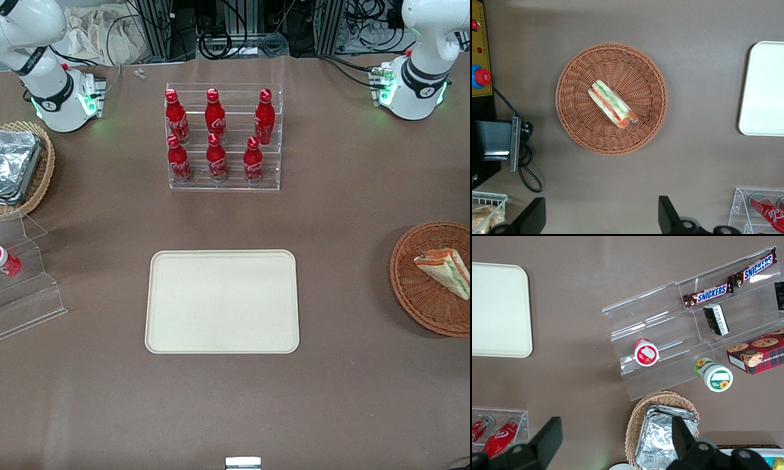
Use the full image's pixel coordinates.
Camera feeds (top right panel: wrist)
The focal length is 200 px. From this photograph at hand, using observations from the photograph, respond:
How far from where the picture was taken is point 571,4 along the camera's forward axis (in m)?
0.53

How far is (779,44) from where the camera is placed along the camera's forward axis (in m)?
0.55

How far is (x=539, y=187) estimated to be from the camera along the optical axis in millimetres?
621

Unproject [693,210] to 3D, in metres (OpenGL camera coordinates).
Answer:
(0.215, -0.308, -0.638)

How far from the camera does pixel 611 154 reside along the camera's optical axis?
54.1 cm

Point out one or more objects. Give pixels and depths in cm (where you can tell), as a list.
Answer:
- cable (526, 128)
- basket (582, 124): 56.2 cm
- sandwich (612, 104): 47.0 cm

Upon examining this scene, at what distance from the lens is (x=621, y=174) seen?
2.011 ft

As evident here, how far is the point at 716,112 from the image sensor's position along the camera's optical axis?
0.58 meters

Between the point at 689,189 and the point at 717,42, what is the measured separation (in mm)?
448

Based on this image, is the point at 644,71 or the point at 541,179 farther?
the point at 541,179

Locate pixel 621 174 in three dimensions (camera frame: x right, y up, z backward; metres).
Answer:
(-0.019, -0.179, -0.612)

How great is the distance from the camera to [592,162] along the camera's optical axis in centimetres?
60.4

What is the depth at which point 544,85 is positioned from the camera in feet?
1.84

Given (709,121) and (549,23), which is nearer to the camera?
(549,23)

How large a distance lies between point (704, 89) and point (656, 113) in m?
0.16

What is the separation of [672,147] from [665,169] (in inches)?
2.98

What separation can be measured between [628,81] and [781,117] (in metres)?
0.47

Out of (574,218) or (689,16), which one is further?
(574,218)
